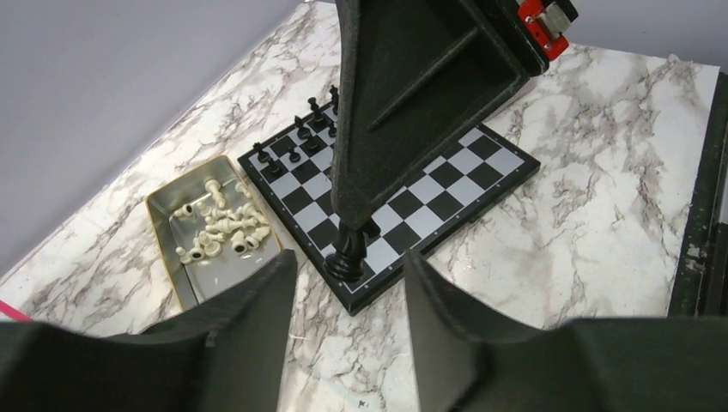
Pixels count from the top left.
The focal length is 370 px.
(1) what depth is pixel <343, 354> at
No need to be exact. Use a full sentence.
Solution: The distance from the camera to pixel <343, 354> is 14 inches.
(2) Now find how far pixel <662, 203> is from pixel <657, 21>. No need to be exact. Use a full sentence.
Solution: The 3D distance between pixel <657, 21> and pixel <662, 203> comes to 12 inches.
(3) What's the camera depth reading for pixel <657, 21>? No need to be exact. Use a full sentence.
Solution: The camera is separated from pixel <657, 21> by 21 inches.
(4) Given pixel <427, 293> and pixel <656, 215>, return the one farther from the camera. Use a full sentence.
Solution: Comparing pixel <427, 293> with pixel <656, 215>, the object at greater depth is pixel <656, 215>.
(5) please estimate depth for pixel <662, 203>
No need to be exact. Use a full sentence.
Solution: The z-distance from the camera to pixel <662, 203> is 16 inches.
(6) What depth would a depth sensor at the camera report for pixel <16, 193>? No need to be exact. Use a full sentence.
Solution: From the viewpoint of this photo, pixel <16, 193> is 19 inches away.
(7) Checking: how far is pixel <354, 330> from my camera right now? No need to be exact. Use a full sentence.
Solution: The camera sees pixel <354, 330> at a depth of 15 inches.
